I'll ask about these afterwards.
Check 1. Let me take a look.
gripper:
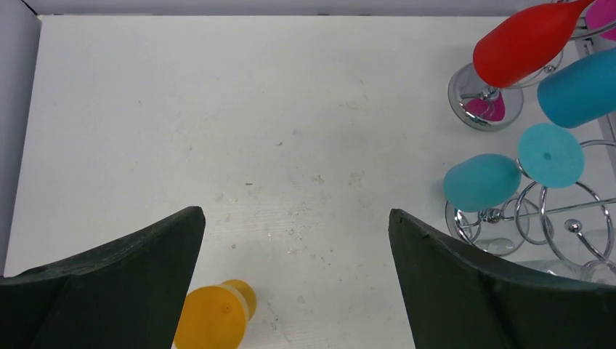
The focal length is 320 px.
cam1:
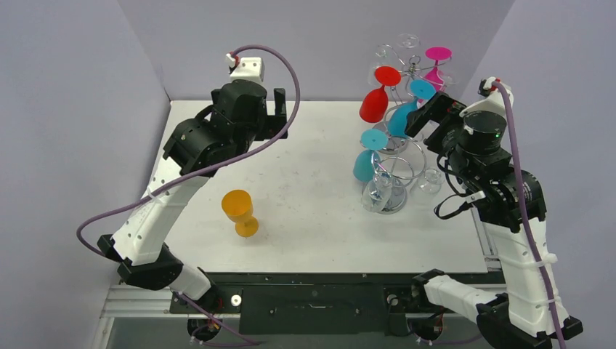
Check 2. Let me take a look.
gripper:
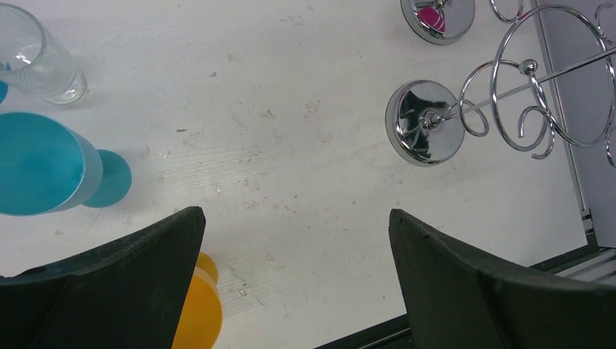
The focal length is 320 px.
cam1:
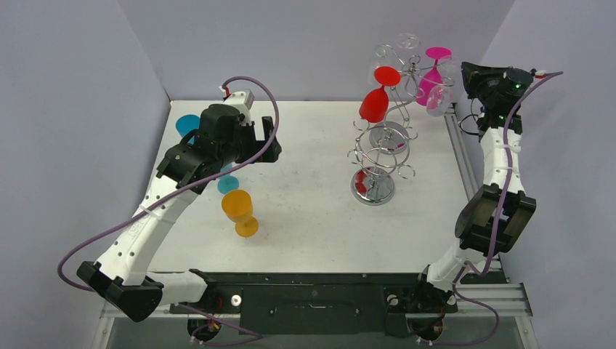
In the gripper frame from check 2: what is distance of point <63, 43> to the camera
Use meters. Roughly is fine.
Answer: 0.40 metres
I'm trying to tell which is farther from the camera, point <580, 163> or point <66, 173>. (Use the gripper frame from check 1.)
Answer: Point <66, 173>
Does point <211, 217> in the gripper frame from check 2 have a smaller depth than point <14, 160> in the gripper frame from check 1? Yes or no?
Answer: Yes
